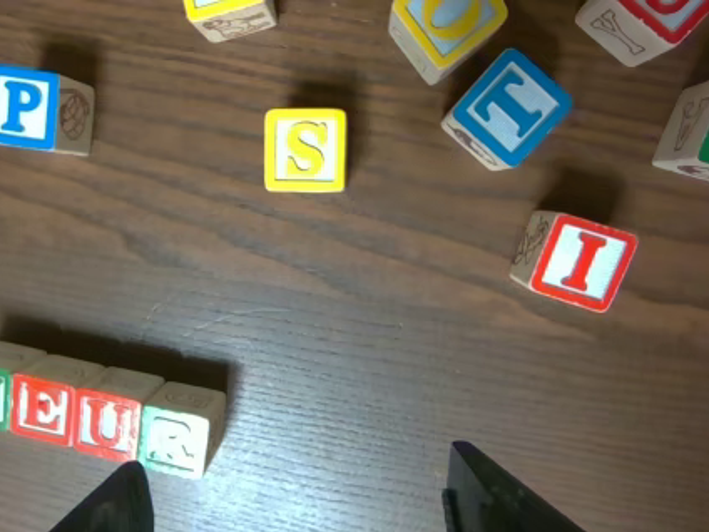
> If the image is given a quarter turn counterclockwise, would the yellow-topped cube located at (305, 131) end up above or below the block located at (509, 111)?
below
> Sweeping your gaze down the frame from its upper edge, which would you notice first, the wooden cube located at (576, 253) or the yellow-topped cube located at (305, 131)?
the yellow-topped cube
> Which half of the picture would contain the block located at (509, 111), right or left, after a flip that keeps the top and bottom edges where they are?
left
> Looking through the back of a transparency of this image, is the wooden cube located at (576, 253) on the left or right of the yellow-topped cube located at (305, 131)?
left
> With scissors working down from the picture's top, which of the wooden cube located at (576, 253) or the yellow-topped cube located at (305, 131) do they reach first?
the yellow-topped cube
